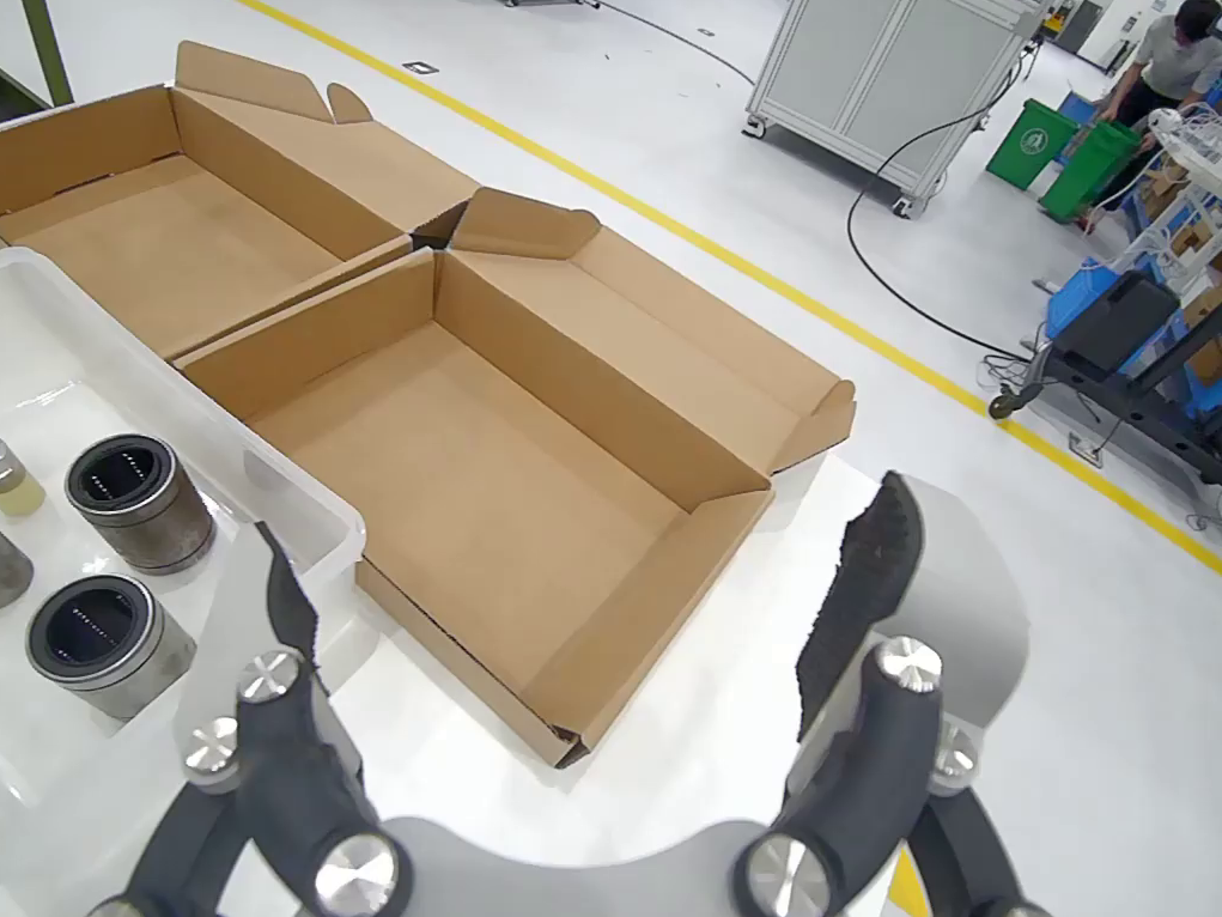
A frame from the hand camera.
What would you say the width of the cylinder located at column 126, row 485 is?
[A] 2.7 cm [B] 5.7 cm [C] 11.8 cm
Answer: B
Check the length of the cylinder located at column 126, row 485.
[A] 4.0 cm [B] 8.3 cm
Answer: B
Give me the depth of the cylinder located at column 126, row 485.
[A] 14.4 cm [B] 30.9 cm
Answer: B
